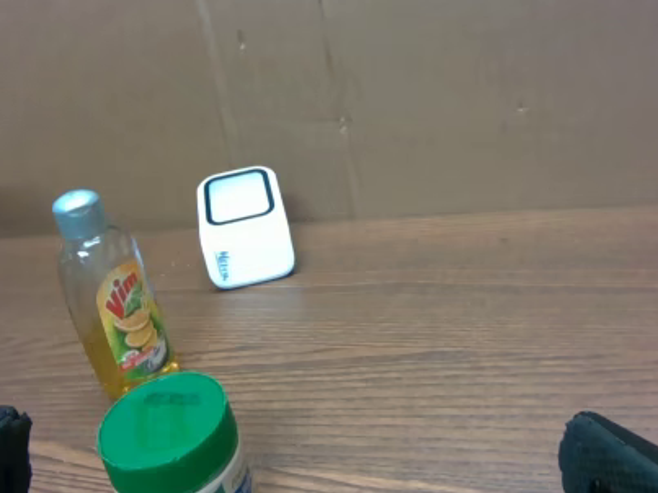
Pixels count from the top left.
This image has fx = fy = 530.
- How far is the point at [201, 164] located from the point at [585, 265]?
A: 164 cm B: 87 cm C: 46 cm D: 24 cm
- C
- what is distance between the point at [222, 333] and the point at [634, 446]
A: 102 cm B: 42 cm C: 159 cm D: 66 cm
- B
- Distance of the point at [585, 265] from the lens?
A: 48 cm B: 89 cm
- A
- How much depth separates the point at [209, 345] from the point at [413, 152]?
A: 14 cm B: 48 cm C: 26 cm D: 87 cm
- A
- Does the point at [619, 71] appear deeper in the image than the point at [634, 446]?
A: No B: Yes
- B
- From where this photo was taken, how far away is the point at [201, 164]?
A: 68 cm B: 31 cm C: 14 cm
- A
